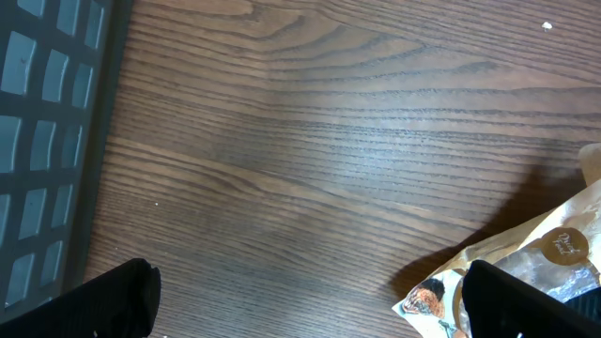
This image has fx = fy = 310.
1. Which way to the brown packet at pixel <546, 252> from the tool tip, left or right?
right
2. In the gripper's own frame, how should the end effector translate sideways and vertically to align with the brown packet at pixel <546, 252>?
0.160m right, 0.063m down
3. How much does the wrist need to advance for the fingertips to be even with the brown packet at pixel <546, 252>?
~0.083m
